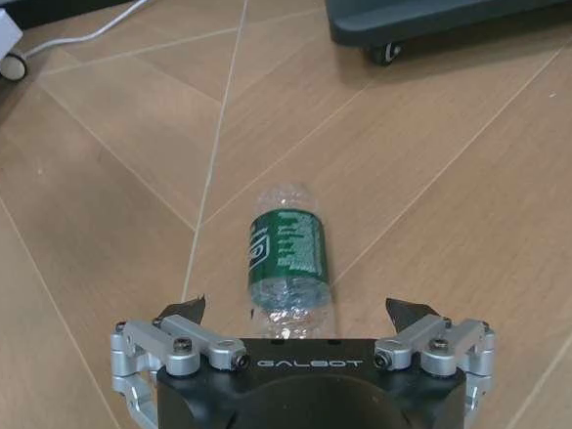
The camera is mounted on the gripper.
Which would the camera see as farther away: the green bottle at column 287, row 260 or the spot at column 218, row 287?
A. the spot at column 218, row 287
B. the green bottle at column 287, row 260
A.
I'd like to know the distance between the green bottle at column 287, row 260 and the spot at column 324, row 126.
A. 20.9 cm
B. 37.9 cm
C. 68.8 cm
A.
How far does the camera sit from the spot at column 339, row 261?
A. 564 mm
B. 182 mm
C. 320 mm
C.
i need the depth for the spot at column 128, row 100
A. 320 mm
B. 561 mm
B.
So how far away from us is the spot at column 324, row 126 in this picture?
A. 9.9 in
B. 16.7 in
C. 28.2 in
B.
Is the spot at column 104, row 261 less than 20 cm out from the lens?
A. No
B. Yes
A.
